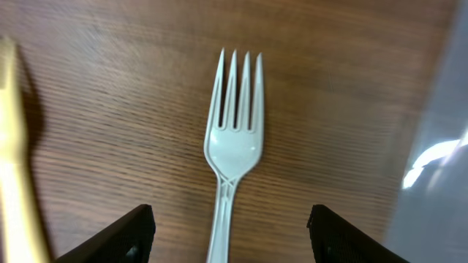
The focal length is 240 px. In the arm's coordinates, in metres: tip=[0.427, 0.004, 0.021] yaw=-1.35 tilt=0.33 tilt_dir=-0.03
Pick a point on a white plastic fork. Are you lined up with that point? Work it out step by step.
White plastic fork: pixel (232, 141)
Spot straight below the gripper: (227, 187)
Offset right in the picture ≈ 0.003 m
Offset up in the picture ≈ 0.025 m
Picture right, in the arm's axes = (cos(yaw), sin(yaw)) = (cos(-1.35), sin(-1.35)) = (0.219, -0.976)
Picture up, in the arm's axes = (-sin(yaw), cos(yaw)) = (0.976, 0.219)
Move = offset right * picture right + offset up * picture up = 0.003 * (0.219, -0.976) + 0.025 * (0.976, 0.219) = (0.025, 0.003) m
Goal = tip + move = (0.427, 0.004) + (0.025, 0.003) = (0.452, 0.007) m
Length of the move = sqrt(0.025^2 + 0.003^2) = 0.025 m
Lined up (within 0.02 m)? 0.025 >= 0.02, so no
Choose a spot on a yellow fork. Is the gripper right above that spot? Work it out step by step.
Yellow fork: pixel (25, 245)
Spot straight below the gripper: (227, 187)
Offset right in the picture ≈ -0.104 m
Offset up in the picture ≈ -0.029 m
Picture right, in the arm's axes = (cos(yaw), sin(yaw)) = (cos(-1.35), sin(-1.35)) = (0.219, -0.976)
Picture up, in the arm's axes = (-sin(yaw), cos(yaw)) = (0.976, 0.219)
Move = offset right * picture right + offset up * picture up = -0.104 * (0.219, -0.976) + (-0.029) * (0.976, 0.219) = (-0.051, 0.095) m
Goal = tip + move = (0.427, 0.004) + (-0.051, 0.095) = (0.376, 0.099) m
Length of the move = sqrt((-0.051)^2 + 0.095^2) = 0.108 m
Lined up (within 0.02 m)? 0.108 >= 0.02, so no
